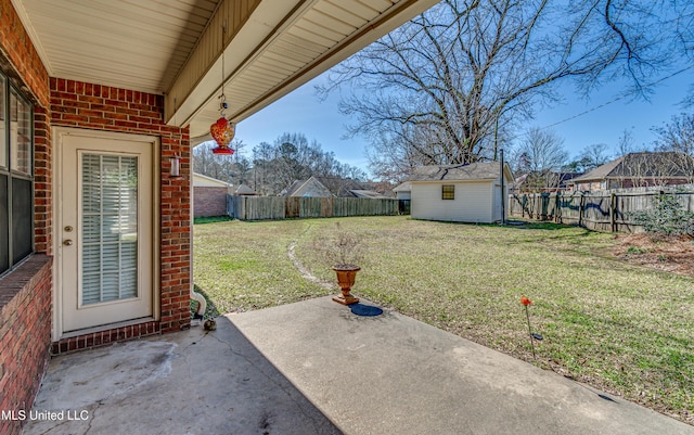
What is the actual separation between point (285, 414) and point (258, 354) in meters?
0.94

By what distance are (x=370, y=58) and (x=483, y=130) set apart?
29.1 ft

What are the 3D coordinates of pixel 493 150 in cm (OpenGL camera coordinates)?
(997, 456, -2189)

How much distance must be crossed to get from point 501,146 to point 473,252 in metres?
15.6

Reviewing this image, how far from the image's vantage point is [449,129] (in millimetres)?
21562

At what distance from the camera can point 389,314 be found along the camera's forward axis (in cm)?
411

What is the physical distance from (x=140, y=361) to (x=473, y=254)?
7.58 metres

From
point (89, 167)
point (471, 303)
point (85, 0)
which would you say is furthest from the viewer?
point (471, 303)

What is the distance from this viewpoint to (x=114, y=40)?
91.0 inches

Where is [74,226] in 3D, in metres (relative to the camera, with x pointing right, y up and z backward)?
(-2.63, -0.08, -3.11)

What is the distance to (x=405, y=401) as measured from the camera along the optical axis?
2287mm

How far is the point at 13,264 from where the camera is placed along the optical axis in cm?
215

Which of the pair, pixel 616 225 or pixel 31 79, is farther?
pixel 616 225

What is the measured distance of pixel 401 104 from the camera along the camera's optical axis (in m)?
21.1

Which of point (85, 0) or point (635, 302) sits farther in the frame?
point (635, 302)

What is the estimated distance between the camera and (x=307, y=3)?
1.43 metres

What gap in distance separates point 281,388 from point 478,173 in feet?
54.1

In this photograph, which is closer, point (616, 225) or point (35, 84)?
point (35, 84)

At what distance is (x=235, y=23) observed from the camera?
1680 mm

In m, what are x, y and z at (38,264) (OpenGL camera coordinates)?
(-2.32, -0.35, -2.42)

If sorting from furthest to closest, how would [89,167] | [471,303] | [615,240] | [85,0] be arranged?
[615,240] → [471,303] → [89,167] → [85,0]

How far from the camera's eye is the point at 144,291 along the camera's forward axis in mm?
3459

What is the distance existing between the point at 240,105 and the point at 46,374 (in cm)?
289
